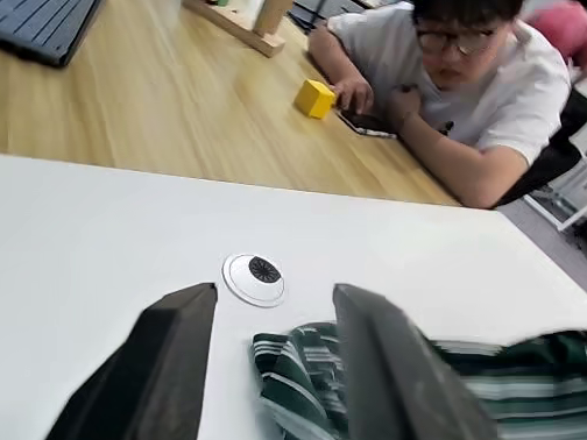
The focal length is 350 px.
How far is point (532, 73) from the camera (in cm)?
69.2
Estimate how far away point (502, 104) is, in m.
0.71
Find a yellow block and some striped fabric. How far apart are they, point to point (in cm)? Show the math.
Yellow block: at (316, 98), depth ≈ 64.9 cm
Striped fabric: at (553, 406), depth ≈ 29.2 cm
Offset across the image ≈ 43.9 cm
Depth offset = 64.9 - 29.2 = 35.7 cm
Distance = √(offset across the image² + depth offset²) = √(43.9² + 35.7²) = 56.6 cm
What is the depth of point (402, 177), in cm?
68.1
